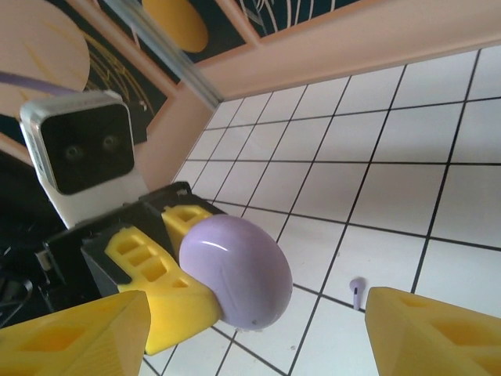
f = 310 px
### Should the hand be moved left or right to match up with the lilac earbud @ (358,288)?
Right.

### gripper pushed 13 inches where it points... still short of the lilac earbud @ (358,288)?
No.

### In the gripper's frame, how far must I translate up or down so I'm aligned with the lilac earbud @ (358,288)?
7.2 inches down.

